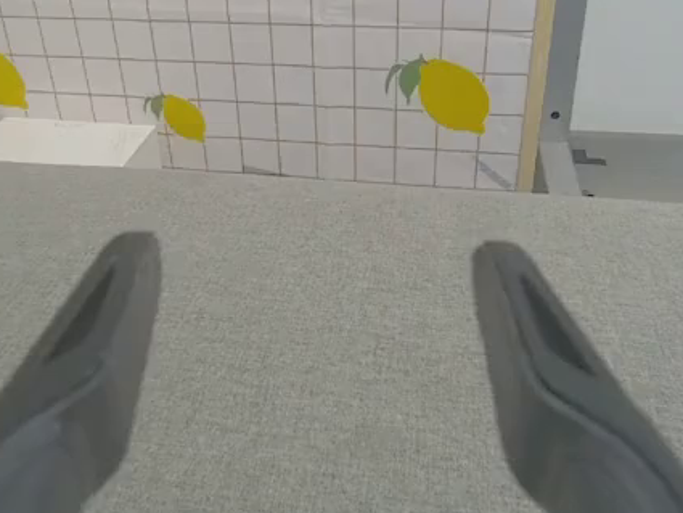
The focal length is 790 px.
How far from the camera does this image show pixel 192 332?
0.332m

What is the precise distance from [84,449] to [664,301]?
0.316 meters

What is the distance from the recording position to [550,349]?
3.65 inches

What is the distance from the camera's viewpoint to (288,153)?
987 millimetres

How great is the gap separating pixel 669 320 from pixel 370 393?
0.431ft

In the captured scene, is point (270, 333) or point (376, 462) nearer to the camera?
point (376, 462)

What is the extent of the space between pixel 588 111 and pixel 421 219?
0.766 metres

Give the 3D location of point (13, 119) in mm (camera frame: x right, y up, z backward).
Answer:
(-433, 181, -1018)

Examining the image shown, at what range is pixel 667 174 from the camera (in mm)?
1133

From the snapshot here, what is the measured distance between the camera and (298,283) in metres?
0.361

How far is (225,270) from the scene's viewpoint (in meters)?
0.370

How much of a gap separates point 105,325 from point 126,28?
91.1 centimetres

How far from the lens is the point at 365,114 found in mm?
941

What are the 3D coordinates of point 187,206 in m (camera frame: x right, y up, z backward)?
(-0.083, 0.027, -0.425)

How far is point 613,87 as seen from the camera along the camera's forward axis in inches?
42.20

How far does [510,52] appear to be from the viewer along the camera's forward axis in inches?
34.28

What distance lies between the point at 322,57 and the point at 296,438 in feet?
2.263

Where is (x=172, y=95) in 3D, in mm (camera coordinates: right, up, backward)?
(-208, 201, -967)
